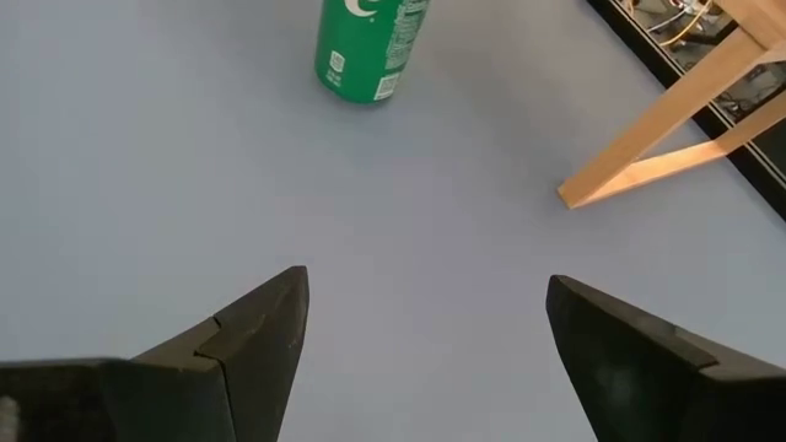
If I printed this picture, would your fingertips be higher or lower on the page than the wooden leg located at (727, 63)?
Lower.
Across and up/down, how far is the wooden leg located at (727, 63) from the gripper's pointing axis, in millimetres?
162 millimetres right and 61 millimetres up.
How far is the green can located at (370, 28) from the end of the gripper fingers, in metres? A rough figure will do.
About 0.21 metres.
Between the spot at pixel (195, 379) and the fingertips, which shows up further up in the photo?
The fingertips.
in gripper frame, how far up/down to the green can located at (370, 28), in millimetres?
83 millimetres up.
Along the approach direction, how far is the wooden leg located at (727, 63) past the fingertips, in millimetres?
About 126 millimetres.
